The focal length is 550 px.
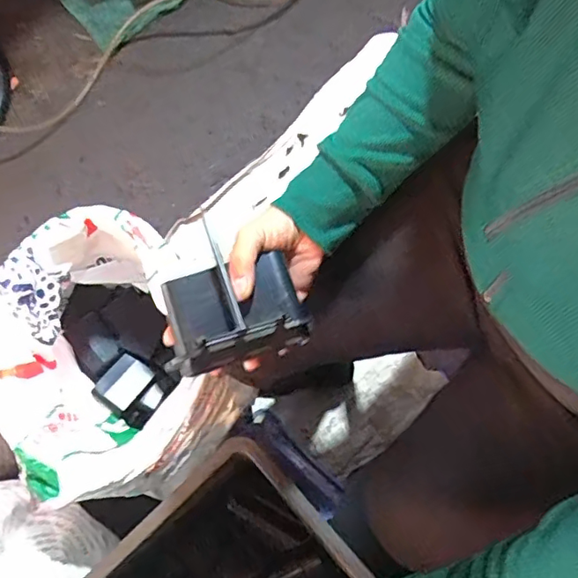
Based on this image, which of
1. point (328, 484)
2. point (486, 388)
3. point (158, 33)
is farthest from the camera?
point (158, 33)

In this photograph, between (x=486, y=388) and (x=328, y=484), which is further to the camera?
(x=328, y=484)

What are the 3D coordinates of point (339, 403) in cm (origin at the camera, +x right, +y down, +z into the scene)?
(10.0, 22.6, 108.0)

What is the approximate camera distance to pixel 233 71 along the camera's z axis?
131.7cm

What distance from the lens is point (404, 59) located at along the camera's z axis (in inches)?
17.94

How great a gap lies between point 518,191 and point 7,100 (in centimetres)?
131.9

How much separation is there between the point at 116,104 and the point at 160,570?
1003 millimetres

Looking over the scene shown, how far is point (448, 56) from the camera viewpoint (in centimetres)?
44.1

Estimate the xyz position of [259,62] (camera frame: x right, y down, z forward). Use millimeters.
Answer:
(-71, -547, 1325)

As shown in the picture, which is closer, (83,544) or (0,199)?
(83,544)

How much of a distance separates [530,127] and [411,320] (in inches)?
11.43

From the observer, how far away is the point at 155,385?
3.310 feet

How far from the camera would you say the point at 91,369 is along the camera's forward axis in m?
0.989

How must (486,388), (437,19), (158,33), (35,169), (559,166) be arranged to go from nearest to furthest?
(559,166) < (437,19) < (486,388) < (35,169) < (158,33)

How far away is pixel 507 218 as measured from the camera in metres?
0.303

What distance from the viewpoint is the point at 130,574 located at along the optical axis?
25.13 inches

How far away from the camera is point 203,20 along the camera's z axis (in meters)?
1.341

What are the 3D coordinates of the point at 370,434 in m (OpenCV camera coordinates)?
(0.159, 0.285, 1.075)

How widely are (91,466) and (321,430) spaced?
0.481m

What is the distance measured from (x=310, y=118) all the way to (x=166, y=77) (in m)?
0.364

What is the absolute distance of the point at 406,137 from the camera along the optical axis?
0.464m

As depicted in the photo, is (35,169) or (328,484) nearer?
(328,484)

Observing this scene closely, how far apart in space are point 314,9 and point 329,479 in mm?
1057
